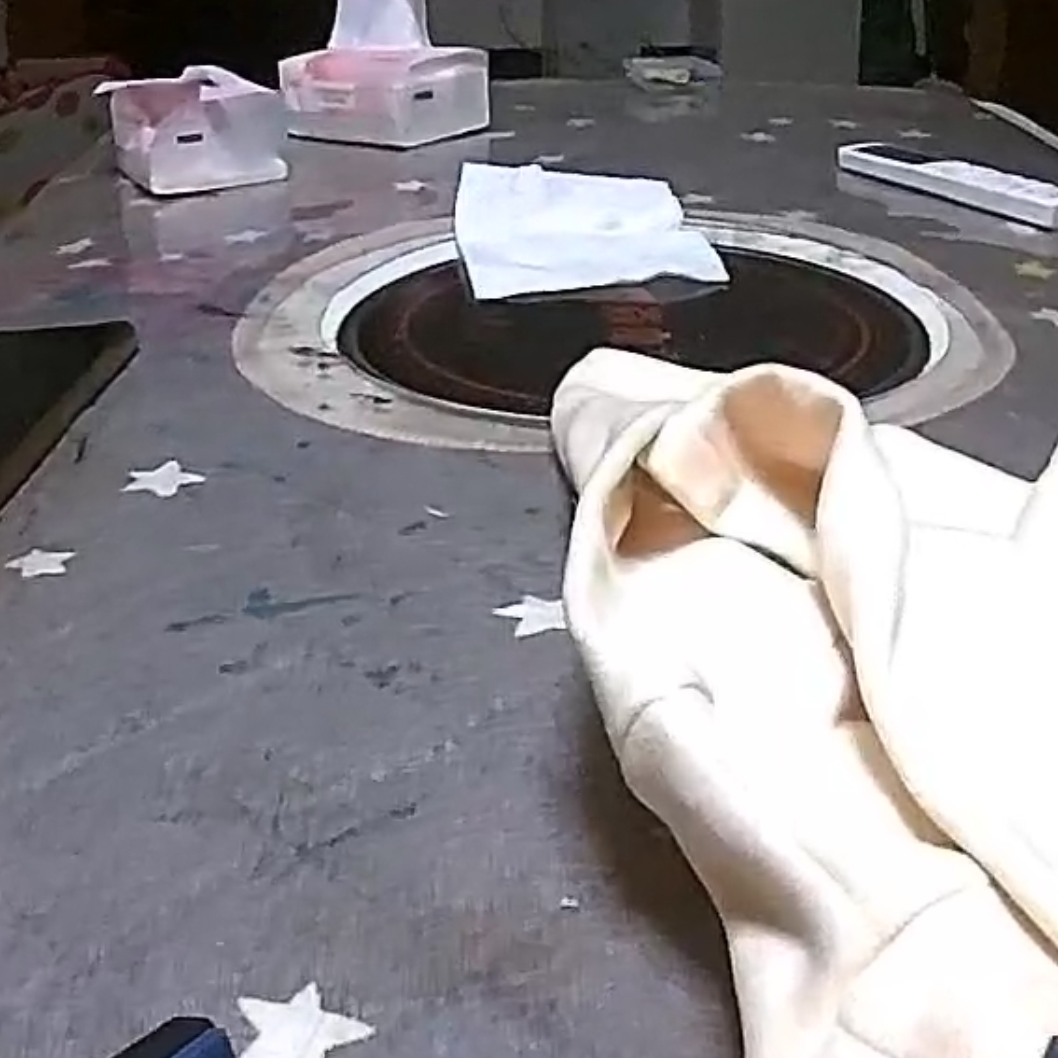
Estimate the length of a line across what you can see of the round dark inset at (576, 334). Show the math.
Real span ≈ 23.8 cm
Edge pixels: (336, 342), (922, 324)
Span in the image = √((922 - 336)² + (342 - 324)²) = 586 px
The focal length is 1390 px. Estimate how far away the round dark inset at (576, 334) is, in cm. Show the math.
Distance = focal length × real span / span in the image = 1390 × 23.8 / 586 = 56.5 cm
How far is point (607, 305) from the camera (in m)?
0.57
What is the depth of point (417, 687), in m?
0.32
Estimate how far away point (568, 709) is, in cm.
31.1
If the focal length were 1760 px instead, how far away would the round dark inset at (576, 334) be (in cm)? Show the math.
Distance = focal length × real span / span in the image = 1760 × 23.8 / 586 = 71.5 cm
